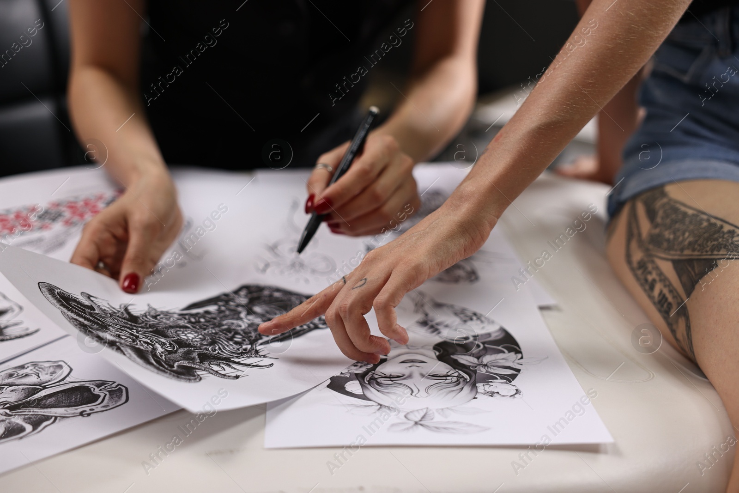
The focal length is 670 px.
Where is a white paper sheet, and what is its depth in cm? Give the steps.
Pixel: (451, 380)
Opposite edges: (268, 413), (563, 363)
Apparent span = sqrt((563 - 268)^2 + (413 - 363)^2) = 299 px
True span: about 18.5 cm
Distance = focal length * true span / apparent span = 670 * 18.5 / 299 = 41.5 cm
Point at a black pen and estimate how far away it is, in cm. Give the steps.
Pixel: (340, 173)
Opposite edges: (299, 252), (375, 106)
Apparent span = sqrt((375 - 299)^2 + (252 - 106)^2) = 165 px
True span: about 13.2 cm
Distance = focal length * true span / apparent span = 670 * 13.2 / 165 = 53.6 cm
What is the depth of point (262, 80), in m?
0.73
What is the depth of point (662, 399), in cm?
41.0
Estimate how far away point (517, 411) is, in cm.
39.5
